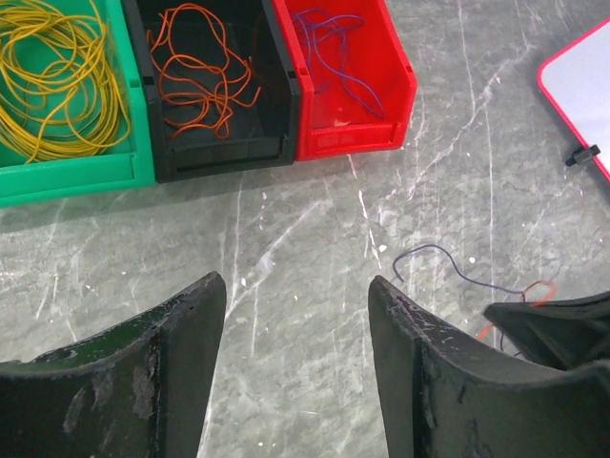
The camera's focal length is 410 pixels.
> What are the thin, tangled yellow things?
They look like a bundle of yellow cables or cords.
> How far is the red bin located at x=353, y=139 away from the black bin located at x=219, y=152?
Just about 13 cm.
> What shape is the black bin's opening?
Roughly rectangular.
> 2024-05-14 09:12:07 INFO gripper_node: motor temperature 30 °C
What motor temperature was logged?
The logged motor temperature was 30 °C.
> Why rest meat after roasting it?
Resting lets the juices settle back through the meat, so less runs out when it is cut.
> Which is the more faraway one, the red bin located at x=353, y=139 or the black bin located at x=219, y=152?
The red bin is further.
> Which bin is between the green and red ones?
The black bin is between the green bin and the red bin.
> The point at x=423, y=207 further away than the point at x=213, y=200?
yes
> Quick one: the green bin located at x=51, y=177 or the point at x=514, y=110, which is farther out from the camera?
The point at x=514, y=110 is the farther one.
